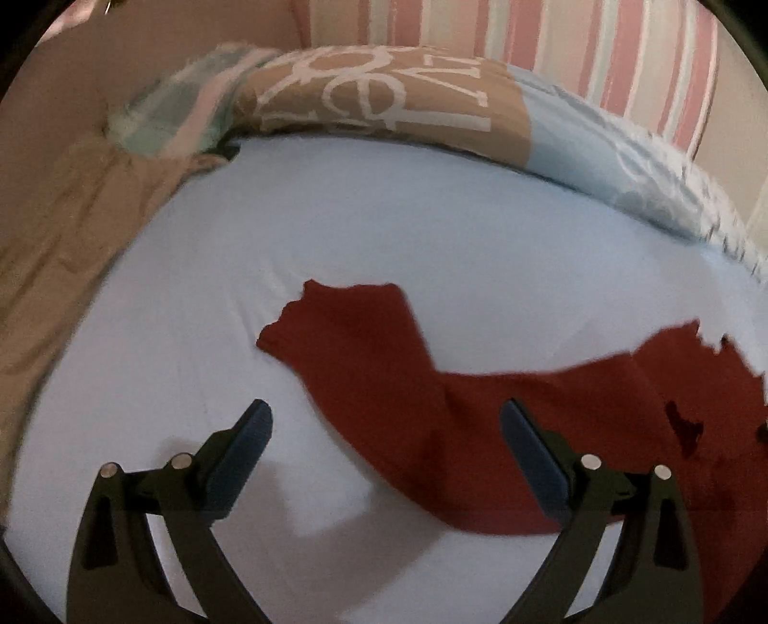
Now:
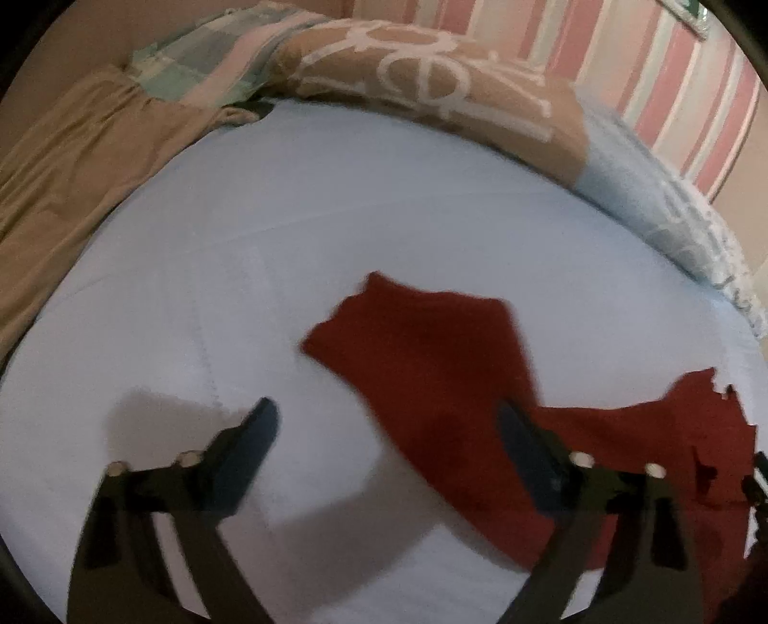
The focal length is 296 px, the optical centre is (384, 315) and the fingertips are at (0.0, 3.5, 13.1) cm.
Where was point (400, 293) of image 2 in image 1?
[327, 292]
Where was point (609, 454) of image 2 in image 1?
[570, 420]
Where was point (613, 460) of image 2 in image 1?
[577, 428]
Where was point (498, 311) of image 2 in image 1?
[394, 292]
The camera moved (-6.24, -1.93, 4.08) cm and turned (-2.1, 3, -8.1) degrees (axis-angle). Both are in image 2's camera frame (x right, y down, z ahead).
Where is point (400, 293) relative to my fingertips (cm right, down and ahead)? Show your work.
In image 1: (327, 292)
Lens distortion: small
With the camera's turn undone = (327, 292) rotated by (2.1, -3, 8.1) degrees = (315, 272)
Parallax in x = 315 − 400 = -85 px
Pixels from centre = 315 − 384 = -69 px
Depth = (focal length × move right − pixels from centre × move ahead) ÷ parallax = (296 × (-6.24) − (-69) × 4.08) ÷ (-85) = (-1847.04 − (-281.52)) ÷ (-85) = -1565.52 ÷ (-85) = 18.4 cm
Right of the camera = (x − centre x) × depth ÷ focal length = (400 − 384) × 18.4 ÷ 296 = 1.0 cm
Down from the camera = (y − centre y) × depth ÷ focal length = (293 − 315) × 18.4 ÷ 296 = -1.4 cm
From the fingertips = (right, down, depth) − fingertips = (1.0, -1.4, 18.4) − (0.0, 3.5, 13.1) = (1.0, -4.9, 5.3) cm
Between the fingers? no
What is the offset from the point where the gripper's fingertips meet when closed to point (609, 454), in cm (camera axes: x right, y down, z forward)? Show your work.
In image 1: (570, 420)
Lens distortion: too large to triangulate
Depth by eye ≈ 14.8 cm
Right of the camera ≈ 16.1 cm
Down from the camera ≈ 9.9 cm
From the fingertips = (right, down, depth) − fingertips = (16.1, 9.9, 14.8) − (0.0, 3.5, 13.1) = (16.1, 6.4, 1.7) cm
Between the fingers? no
